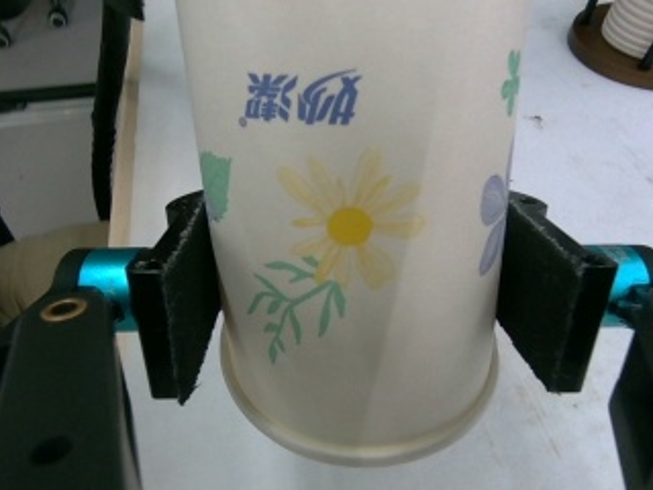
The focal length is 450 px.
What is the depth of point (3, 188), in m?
1.22
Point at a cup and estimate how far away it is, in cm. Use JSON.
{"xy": [354, 223], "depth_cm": 7.3}
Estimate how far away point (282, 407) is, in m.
0.09
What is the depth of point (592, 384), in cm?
18.3
